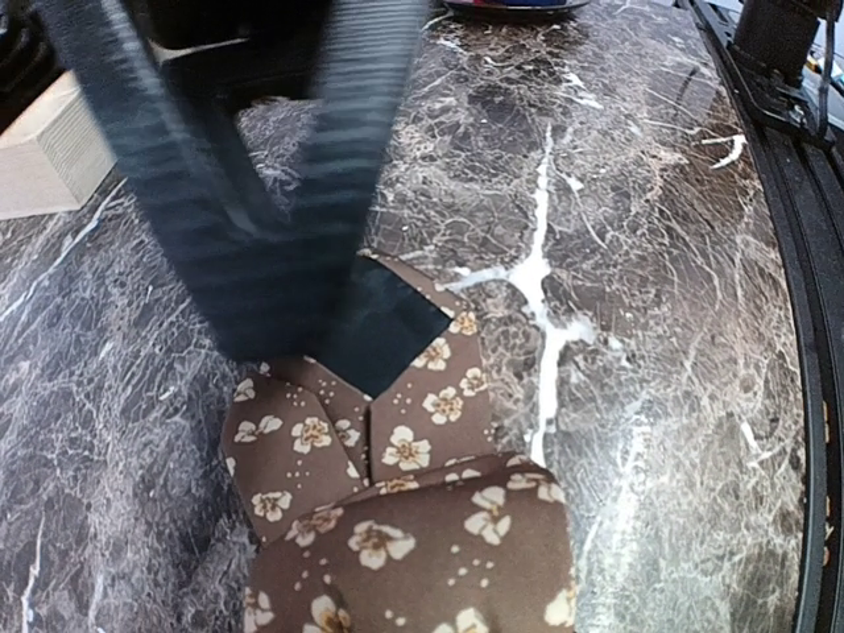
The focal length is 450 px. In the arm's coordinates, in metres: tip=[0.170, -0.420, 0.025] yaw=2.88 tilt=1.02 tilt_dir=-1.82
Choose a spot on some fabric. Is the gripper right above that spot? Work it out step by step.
Fabric: pixel (393, 521)
Where the gripper would land: (421, 558)
Offset right in the picture ≈ -0.003 m
Offset up in the picture ≈ 0.003 m
Picture right, in the arm's axes = (cos(yaw), sin(yaw)) = (cos(2.88), sin(2.88)) = (-0.966, 0.259)
Picture up, in the arm's axes = (-sin(yaw), cos(yaw)) = (-0.259, -0.966)
Move = offset right * picture right + offset up * picture up = -0.003 * (-0.966, 0.259) + 0.003 * (-0.259, -0.966) = (0.002, -0.004) m
Target = tip + move = (0.170, -0.420) + (0.002, -0.004) = (0.172, -0.424) m
Distance to move = sqrt(0.002^2 + (-0.004)^2) = 0.004 m
Lined up (within 0.02 m)? 0.004 < 0.02, so yes
